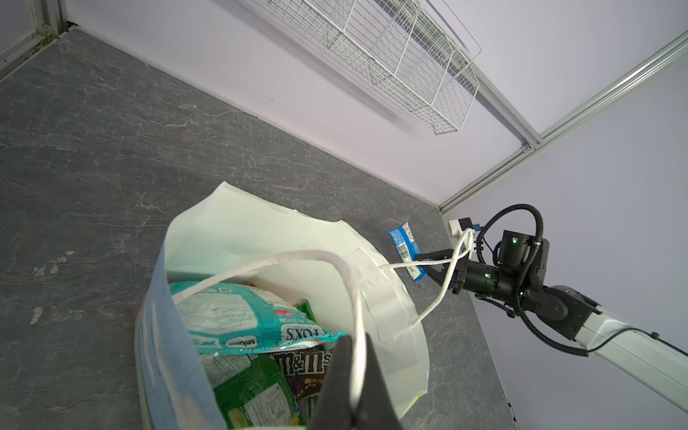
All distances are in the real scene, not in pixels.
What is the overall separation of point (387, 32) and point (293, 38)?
0.209 m

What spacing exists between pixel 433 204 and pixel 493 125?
343 mm

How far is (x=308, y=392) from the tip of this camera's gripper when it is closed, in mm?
188

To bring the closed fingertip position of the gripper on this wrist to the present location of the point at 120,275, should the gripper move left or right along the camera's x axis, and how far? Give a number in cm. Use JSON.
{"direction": "left", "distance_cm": 29.5}

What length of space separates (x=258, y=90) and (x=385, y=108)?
0.339 metres

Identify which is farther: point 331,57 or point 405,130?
point 405,130

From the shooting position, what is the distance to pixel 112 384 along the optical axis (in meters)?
0.266

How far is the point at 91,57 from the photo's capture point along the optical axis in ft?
1.441

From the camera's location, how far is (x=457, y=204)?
986 millimetres

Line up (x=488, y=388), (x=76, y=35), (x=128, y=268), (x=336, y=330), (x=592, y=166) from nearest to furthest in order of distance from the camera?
1. (x=336, y=330)
2. (x=128, y=268)
3. (x=76, y=35)
4. (x=488, y=388)
5. (x=592, y=166)

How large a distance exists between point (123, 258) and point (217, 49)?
45.1 cm

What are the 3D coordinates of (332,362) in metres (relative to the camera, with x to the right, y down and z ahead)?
(-0.005, 0.046, 0.078)

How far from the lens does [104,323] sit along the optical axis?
28.5 cm

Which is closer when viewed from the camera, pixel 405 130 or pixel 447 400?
pixel 447 400

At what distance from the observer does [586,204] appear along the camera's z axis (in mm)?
679

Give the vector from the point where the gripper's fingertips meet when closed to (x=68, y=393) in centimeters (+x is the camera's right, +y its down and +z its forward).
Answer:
(-28.5, 12.4, 15.1)

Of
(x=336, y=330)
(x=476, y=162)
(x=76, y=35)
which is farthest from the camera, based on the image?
(x=476, y=162)

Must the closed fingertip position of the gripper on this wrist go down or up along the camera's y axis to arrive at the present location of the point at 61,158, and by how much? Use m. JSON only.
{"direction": "up", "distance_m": 0.121}

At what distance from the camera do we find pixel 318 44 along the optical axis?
54.9 cm

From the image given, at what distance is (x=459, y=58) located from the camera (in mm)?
570

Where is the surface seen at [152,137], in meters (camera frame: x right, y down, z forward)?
(-0.349, -0.126, 0.432)

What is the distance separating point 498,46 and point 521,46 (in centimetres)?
5.7

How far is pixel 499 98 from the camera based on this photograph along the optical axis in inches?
25.56

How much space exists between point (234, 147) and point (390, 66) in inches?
15.86

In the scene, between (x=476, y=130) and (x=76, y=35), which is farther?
(x=476, y=130)

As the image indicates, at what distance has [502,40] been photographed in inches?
21.97

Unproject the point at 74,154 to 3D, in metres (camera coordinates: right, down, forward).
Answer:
(-0.396, -0.078, 0.350)
